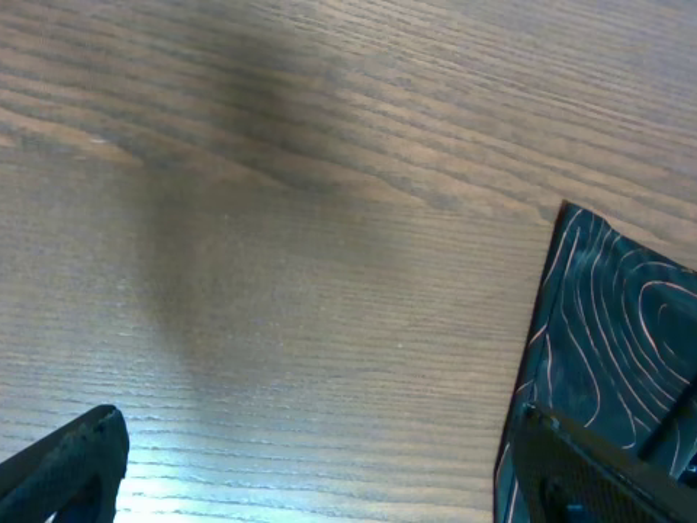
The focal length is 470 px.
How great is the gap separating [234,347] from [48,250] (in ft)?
0.337

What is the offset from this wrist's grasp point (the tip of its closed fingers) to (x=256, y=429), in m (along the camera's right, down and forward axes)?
(-0.041, 0.052, 0.145)

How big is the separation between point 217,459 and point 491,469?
15.6cm

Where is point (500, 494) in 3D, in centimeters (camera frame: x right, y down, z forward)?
(8.7, 13.4, 27.5)

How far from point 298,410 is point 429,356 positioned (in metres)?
0.081

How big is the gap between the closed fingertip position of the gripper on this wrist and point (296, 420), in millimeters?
161

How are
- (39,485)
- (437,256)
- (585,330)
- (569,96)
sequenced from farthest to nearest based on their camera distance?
(569,96), (585,330), (437,256), (39,485)

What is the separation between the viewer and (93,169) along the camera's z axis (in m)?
0.233

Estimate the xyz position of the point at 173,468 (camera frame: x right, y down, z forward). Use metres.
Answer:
(-0.086, 0.101, 0.225)

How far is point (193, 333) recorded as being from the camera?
23.7 cm

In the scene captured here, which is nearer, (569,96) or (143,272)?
(143,272)

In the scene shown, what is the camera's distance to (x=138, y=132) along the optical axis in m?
0.242

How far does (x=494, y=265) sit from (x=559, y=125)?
11.3 cm

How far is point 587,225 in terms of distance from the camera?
12.62 inches

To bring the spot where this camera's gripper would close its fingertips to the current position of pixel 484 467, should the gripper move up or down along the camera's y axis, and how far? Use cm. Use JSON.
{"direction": "down", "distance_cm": 8.5}

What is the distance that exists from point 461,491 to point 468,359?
0.074 metres

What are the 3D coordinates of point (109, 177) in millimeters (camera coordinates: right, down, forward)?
(-123, -43, 235)

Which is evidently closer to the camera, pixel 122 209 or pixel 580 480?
pixel 580 480

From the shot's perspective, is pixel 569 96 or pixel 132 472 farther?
pixel 569 96

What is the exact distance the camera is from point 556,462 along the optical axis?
8.2 centimetres

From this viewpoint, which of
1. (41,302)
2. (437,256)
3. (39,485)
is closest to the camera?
(39,485)

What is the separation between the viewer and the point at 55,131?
0.229 m

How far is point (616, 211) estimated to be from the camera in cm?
33.1

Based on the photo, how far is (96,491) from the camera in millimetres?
81

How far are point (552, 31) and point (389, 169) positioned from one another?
6.62 inches

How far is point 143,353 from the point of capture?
22.8 centimetres

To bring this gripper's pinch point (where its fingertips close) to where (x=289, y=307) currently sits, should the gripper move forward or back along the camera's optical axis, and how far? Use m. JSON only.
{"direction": "forward", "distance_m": 0.159}
